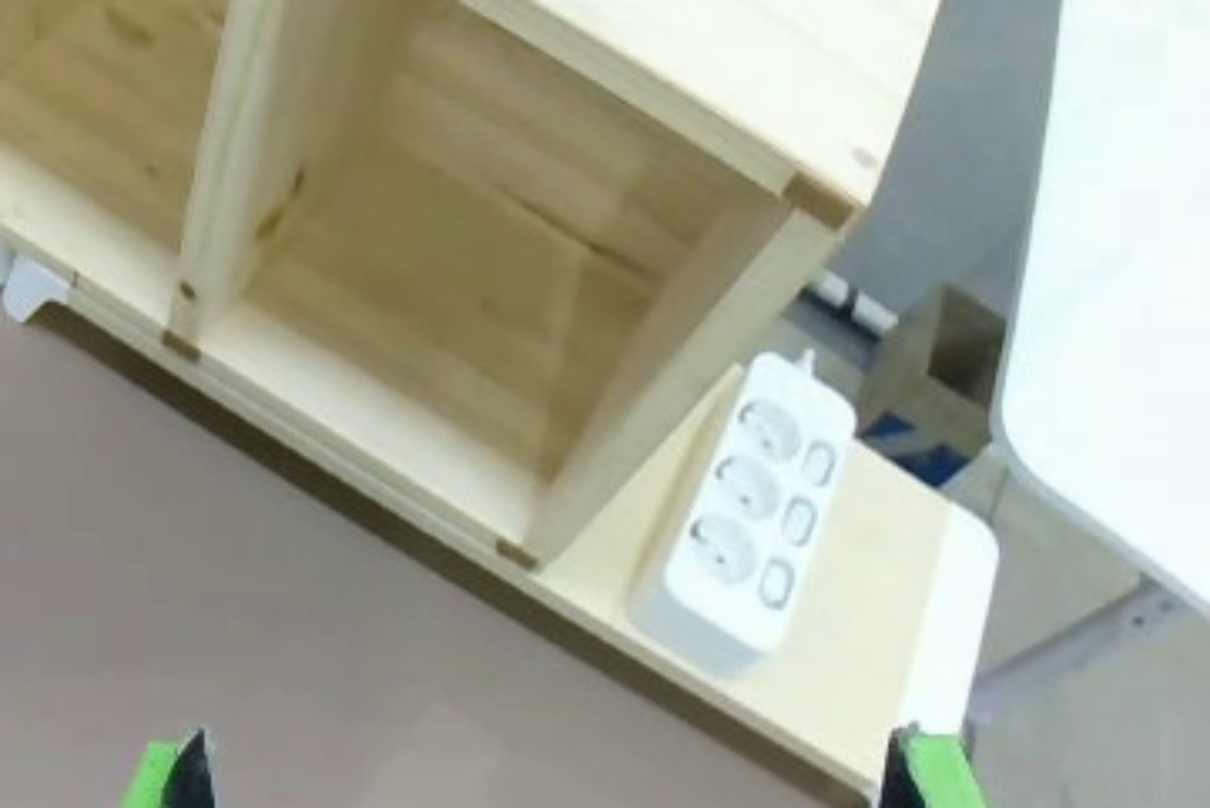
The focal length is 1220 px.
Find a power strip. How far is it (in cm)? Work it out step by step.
Location: (759, 521)
Opposite edges: (699, 489), (813, 546)
Span in pixels = √((813 − 699)² + (546 − 489)²) = 127 px
Actual span ≈ 6.7 cm
Distance = focal length × actual span ÷ span in pixels = 1220 × 6.7 ÷ 127 = 64.4 cm
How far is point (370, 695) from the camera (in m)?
0.583
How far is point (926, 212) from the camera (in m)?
2.506
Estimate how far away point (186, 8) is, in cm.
64.4
